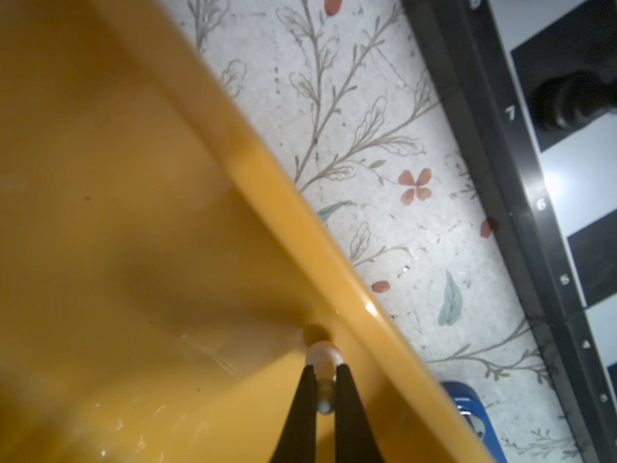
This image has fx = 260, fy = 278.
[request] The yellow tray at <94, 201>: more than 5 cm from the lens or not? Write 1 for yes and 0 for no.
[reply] 1
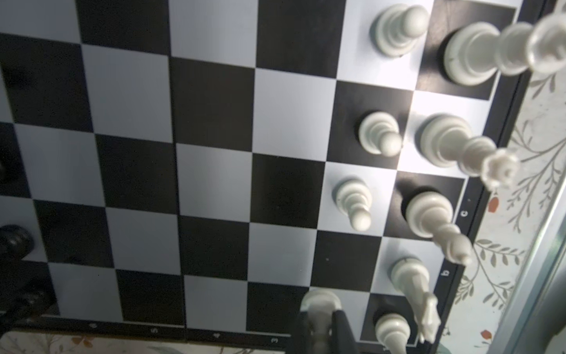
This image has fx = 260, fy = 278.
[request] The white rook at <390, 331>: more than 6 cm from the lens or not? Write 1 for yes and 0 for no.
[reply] 1
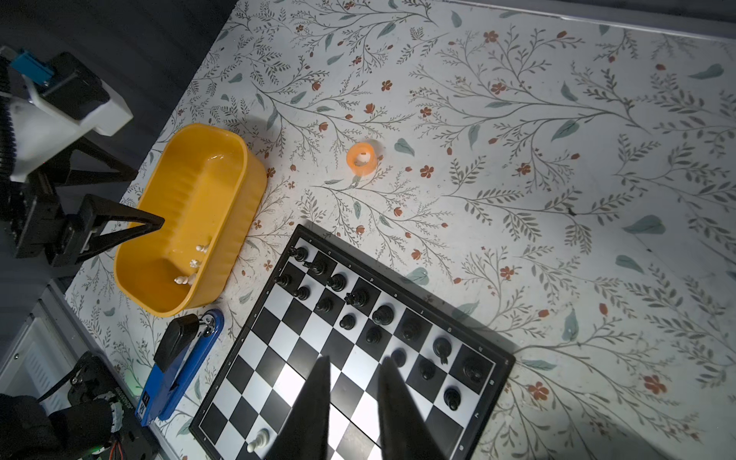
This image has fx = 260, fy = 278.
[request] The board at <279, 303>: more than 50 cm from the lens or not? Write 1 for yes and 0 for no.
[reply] 0
